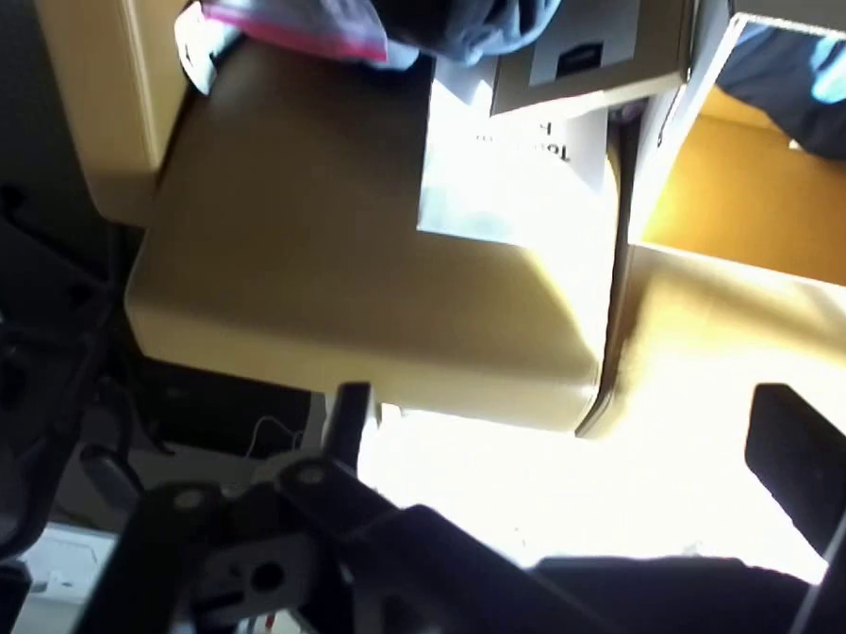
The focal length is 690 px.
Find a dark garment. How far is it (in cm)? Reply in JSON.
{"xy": [462, 29], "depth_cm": 67.8}
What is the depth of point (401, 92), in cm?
90.6
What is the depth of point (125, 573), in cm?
9.2
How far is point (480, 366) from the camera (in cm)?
80.6
